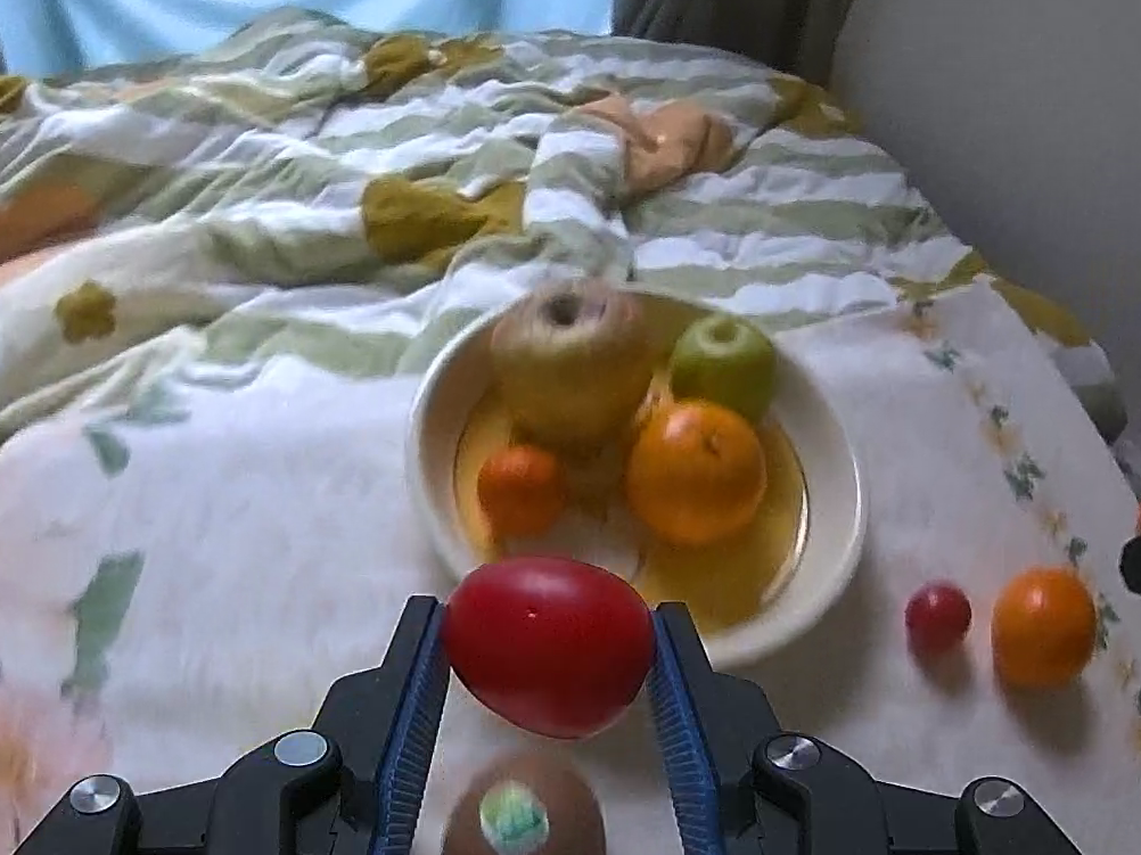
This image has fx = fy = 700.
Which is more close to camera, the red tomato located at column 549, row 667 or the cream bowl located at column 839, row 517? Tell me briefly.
I'd say the red tomato.
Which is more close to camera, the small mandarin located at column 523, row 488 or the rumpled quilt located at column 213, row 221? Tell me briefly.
I'd say the small mandarin.
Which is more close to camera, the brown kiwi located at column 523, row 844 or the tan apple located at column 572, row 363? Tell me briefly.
I'd say the brown kiwi.
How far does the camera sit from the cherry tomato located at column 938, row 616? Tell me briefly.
Maybe 26.1 cm.
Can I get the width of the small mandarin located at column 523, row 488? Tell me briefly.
I'd put it at 3.6 cm.
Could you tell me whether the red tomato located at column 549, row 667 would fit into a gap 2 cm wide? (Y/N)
N
